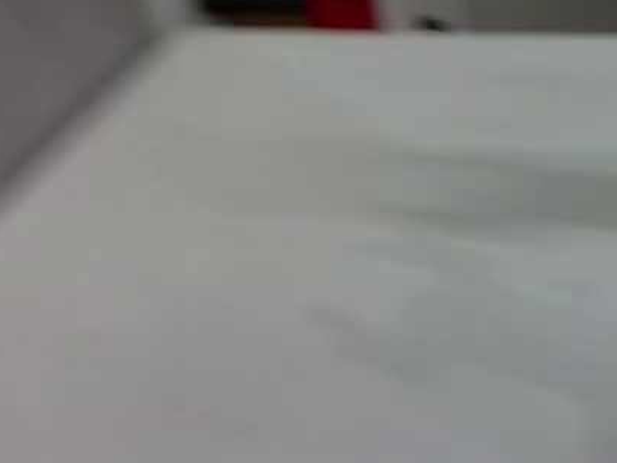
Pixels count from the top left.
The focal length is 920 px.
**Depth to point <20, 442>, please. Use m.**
0.490m.

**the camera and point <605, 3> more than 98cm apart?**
Yes.

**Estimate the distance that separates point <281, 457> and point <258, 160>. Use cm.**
26.1cm.

